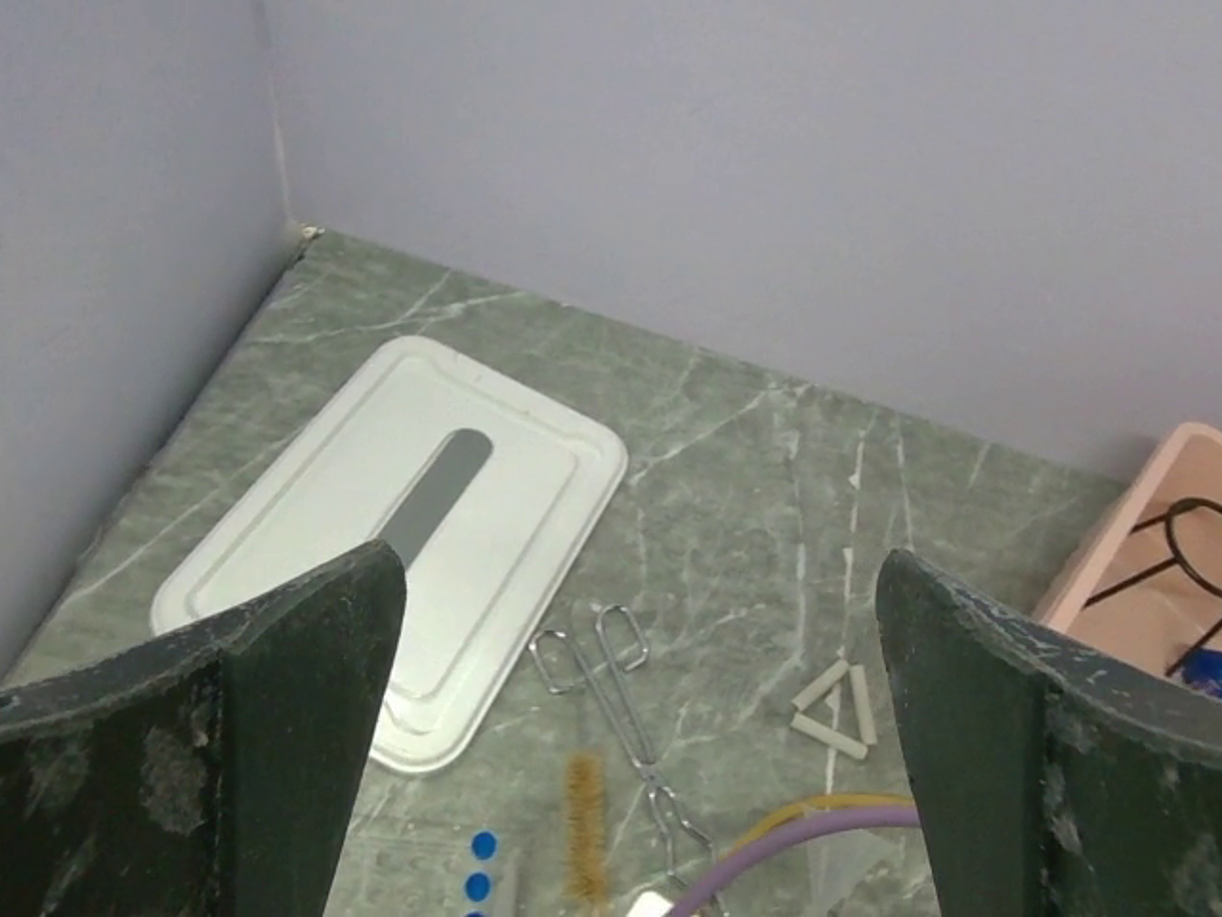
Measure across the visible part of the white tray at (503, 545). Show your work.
Real size ≈ 21.7 cm
Edges: (271, 464), (537, 621)
Apparent size = √((537 − 271)² + (621 − 464)²) = 309 px
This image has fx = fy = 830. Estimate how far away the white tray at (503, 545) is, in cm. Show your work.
Distance from the camera = focal length × real size ÷ apparent size = 830 × 21.7 ÷ 309 = 58.3 cm
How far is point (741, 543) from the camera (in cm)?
64.1
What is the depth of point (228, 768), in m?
0.090
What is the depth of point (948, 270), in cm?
63.2
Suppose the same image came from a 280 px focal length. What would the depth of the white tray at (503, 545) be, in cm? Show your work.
Distance from the camera = focal length × real size ÷ apparent size = 280 × 21.7 ÷ 309 = 19.7 cm
